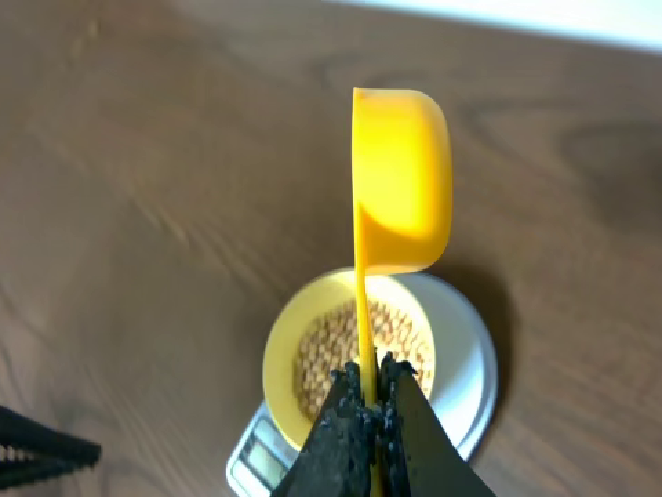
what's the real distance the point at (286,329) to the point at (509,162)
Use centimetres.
approximately 23.0 cm
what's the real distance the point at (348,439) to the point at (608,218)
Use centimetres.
approximately 32.9 cm
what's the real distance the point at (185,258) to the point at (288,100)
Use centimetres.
approximately 21.3 cm
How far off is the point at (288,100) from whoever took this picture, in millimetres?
approximately 518 mm
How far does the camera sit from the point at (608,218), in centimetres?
approximately 31.8 cm
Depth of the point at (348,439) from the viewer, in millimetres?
approximately 66 mm
